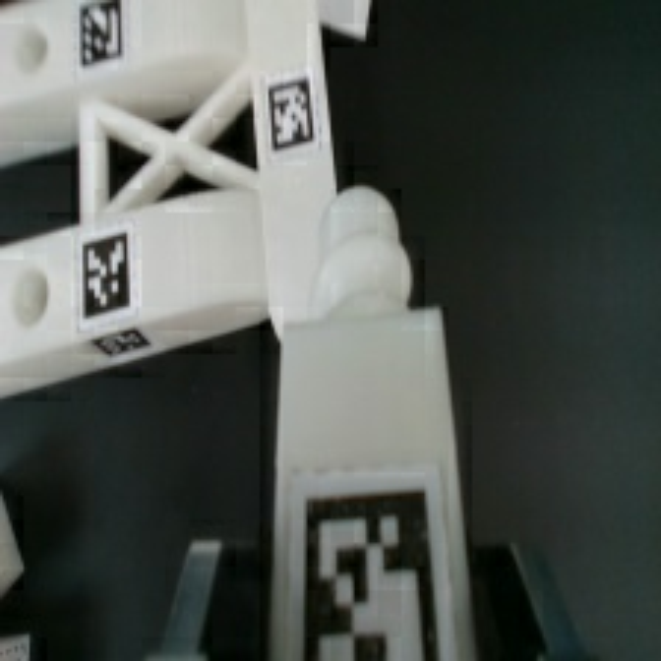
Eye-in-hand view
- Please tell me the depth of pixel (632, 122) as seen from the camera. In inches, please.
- Roughly 9.6 in from the viewpoint.
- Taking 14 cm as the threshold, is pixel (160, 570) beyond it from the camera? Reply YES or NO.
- YES
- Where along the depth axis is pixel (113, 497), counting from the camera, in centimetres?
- Estimated at 21.9 cm.
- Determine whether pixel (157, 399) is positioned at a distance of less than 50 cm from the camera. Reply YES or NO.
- YES
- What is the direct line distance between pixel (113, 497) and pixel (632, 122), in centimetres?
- Roughly 27.9 cm in a straight line.
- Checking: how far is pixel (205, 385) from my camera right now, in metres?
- Close to 0.226 m.
